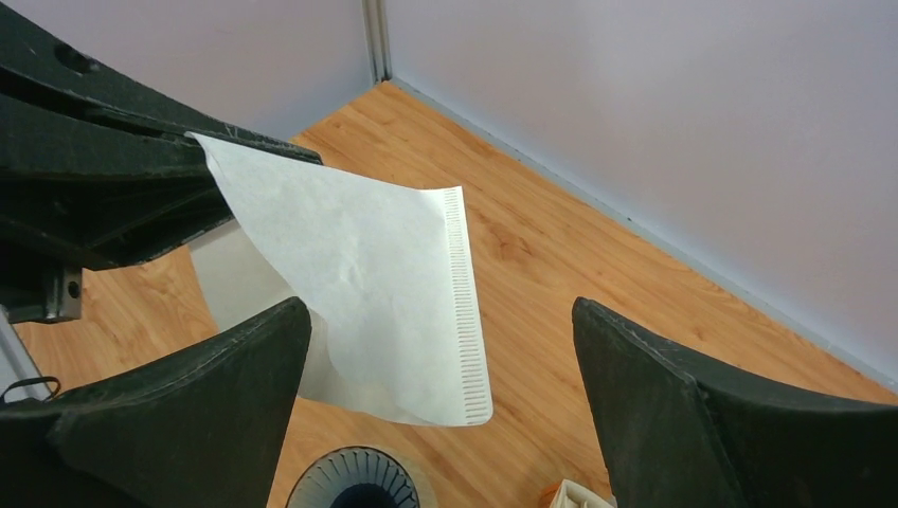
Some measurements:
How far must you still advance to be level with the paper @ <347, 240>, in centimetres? 1.9
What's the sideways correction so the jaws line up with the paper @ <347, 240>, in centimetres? 2.7 to the left
